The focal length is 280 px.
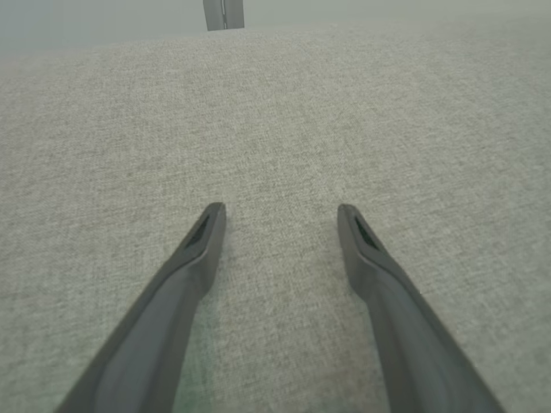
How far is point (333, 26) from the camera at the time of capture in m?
0.246

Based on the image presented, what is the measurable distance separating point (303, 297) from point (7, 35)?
0.674 meters

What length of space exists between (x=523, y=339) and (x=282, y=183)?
96mm

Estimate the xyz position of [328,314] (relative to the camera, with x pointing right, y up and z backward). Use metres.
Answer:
(0.016, -0.033, -0.087)

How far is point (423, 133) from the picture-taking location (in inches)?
5.55

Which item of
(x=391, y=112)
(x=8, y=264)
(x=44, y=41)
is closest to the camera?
(x=8, y=264)

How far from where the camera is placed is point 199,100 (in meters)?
0.160

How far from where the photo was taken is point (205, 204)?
0.367 feet

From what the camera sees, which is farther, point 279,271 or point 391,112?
point 391,112

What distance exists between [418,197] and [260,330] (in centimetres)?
8.1

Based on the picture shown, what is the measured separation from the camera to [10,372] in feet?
0.249

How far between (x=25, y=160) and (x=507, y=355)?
0.205 metres

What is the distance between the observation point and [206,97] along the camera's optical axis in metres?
0.162

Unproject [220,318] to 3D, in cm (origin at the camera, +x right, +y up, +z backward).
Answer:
(-1.7, -3.4, -8.6)

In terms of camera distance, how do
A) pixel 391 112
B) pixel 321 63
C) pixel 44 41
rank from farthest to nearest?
pixel 44 41, pixel 321 63, pixel 391 112

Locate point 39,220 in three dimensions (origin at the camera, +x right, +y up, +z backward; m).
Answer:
(-0.093, -0.006, -0.107)

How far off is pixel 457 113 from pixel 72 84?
239 mm

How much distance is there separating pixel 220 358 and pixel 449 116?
0.525ft

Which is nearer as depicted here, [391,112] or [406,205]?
[406,205]

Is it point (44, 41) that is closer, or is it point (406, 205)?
point (406, 205)

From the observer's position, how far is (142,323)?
0.063 m

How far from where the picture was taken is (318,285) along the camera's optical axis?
0.304 feet

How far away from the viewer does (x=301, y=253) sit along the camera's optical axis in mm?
99
